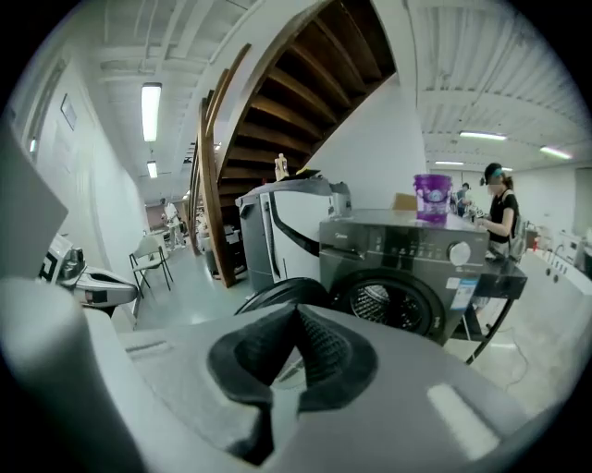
[INFO] the wooden staircase at (x=232, y=138) depth from viewpoint: 40.2 inches.
[INFO] viewer distance to the spot at (x=283, y=250): 34.2 inches.
[INFO] estimated 3D distance, the wooden staircase at (x=232, y=138) to the white-and-grey appliance at (x=277, y=235): 38.8 inches.
[INFO] the spot at (x=274, y=178)-the white-and-grey appliance at (x=277, y=235) closer to camera: The white-and-grey appliance at (x=277, y=235).
[INFO] 3D dist the spot at (x=243, y=272) to the spot at (x=348, y=234): 73.5 inches.
